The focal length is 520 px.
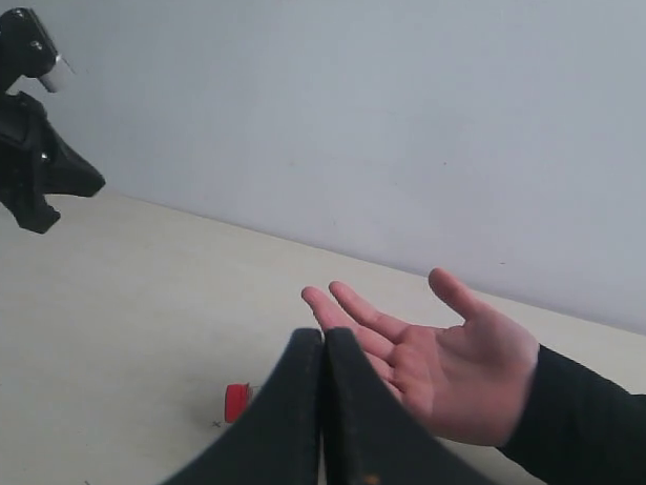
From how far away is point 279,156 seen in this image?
2.494 ft

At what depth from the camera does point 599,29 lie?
1.813 ft

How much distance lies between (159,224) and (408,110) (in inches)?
16.18

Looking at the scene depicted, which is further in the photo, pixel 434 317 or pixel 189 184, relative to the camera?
pixel 189 184

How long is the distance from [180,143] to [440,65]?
42.3cm

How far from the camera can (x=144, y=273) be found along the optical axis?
0.654 metres

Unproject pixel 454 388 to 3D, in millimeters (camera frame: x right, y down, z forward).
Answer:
(76, 84, 304)

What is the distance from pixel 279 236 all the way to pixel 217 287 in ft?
0.667

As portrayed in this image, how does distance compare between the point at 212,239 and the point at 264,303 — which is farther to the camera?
the point at 212,239

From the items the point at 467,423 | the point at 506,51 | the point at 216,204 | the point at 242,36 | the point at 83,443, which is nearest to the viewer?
the point at 467,423

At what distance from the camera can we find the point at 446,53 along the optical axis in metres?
0.620

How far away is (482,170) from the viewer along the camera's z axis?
0.658 m

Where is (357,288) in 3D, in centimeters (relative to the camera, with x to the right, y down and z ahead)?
(4.4, 5.8, 65.8)

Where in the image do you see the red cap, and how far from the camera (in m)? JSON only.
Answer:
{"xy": [234, 402], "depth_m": 0.415}

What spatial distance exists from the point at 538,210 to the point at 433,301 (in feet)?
0.571

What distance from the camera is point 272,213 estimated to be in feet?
2.638

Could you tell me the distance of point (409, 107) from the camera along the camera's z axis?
66.2 cm

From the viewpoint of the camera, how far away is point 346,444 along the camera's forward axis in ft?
0.245
